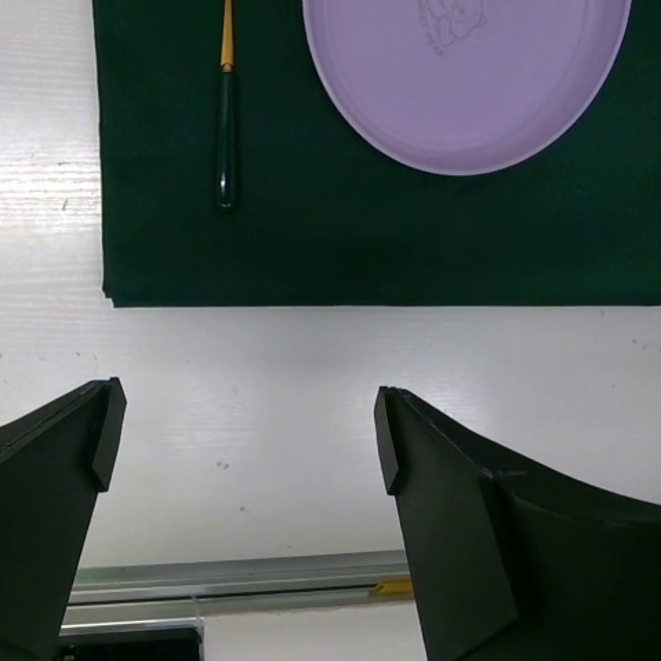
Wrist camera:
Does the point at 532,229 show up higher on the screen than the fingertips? Yes.
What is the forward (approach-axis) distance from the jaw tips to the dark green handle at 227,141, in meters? About 0.226 meters along the axis.
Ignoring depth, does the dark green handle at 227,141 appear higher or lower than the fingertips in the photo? The dark green handle at 227,141 is higher in the photo.
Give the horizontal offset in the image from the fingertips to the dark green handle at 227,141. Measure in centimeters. It comes to 2.1 centimeters to the left.
